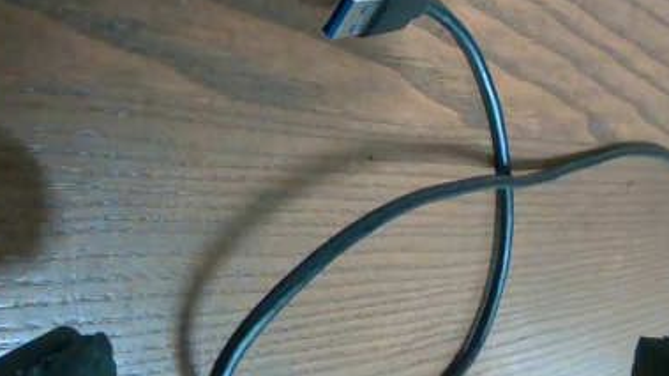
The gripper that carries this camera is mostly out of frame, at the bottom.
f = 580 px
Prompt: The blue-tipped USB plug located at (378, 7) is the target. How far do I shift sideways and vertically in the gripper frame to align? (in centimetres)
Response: right: 0.1 and up: 4.4

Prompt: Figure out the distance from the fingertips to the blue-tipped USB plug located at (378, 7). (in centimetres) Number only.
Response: 8.4

